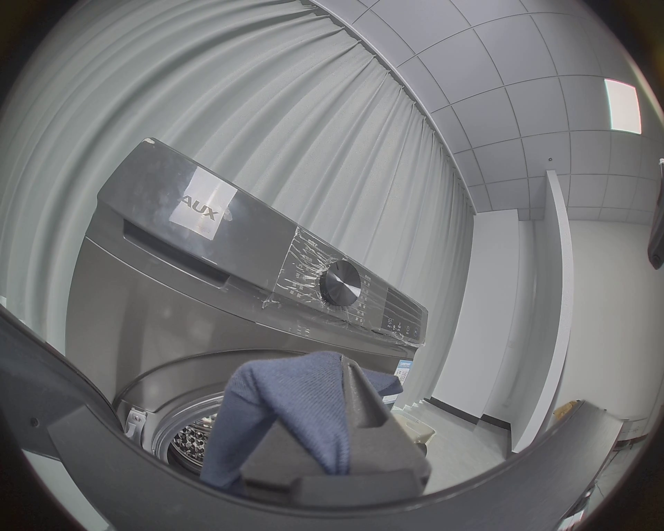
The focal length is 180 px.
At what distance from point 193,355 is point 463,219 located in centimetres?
278.7

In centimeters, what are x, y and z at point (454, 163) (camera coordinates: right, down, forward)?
(162.3, -132.0, 187.6)

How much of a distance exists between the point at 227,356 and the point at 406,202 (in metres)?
1.36

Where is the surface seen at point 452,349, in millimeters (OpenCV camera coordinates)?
(1547, 1083, 1872)

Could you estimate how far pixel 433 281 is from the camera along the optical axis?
1462mm

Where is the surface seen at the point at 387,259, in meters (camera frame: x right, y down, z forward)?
(0.351, -0.032, 1.086)

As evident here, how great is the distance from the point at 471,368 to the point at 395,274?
1802 millimetres

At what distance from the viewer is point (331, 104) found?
0.85 meters

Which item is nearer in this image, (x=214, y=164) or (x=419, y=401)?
(x=214, y=164)

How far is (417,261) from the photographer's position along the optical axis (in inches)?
50.75

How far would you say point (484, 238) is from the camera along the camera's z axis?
2165 millimetres

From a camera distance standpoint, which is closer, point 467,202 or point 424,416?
point 424,416

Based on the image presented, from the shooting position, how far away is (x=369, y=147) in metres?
1.02

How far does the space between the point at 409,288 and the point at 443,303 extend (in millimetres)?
709

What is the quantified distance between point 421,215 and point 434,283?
62.4 centimetres

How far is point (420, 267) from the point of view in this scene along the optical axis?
4.327 ft

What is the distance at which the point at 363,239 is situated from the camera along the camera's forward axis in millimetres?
986

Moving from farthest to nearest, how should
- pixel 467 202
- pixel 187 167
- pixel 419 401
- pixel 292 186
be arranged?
1. pixel 467 202
2. pixel 419 401
3. pixel 292 186
4. pixel 187 167

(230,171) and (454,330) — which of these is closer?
(230,171)

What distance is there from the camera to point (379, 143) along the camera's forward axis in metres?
1.08

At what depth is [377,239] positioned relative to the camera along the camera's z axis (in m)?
1.04

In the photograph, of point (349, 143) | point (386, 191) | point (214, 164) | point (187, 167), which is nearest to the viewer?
point (187, 167)

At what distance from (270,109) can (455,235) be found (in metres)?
2.14
